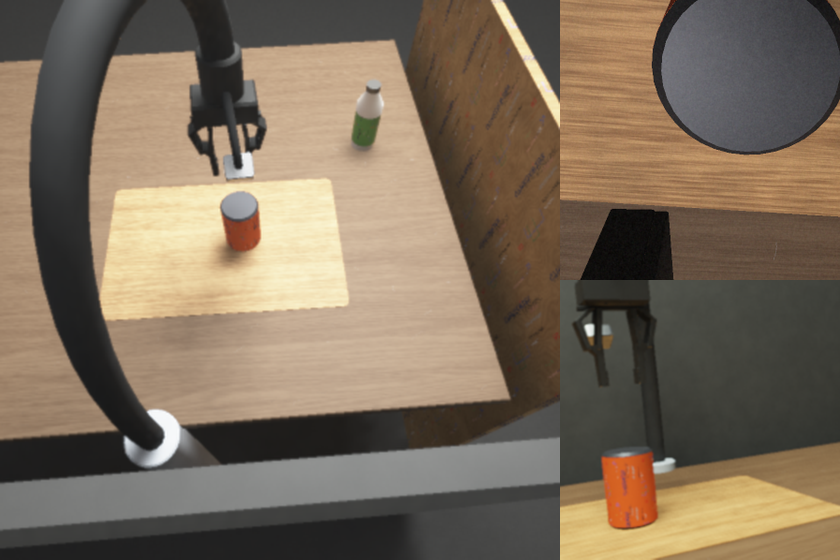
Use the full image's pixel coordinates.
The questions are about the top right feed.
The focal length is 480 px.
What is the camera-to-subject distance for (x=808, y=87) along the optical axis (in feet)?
0.580

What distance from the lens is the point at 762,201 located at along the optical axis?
0.340 metres

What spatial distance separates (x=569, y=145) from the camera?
32.6 centimetres

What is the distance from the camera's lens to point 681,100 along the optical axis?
18.3cm

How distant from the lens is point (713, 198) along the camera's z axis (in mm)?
341

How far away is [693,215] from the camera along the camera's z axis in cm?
35.3

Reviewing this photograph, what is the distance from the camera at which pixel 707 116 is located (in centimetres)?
18.5
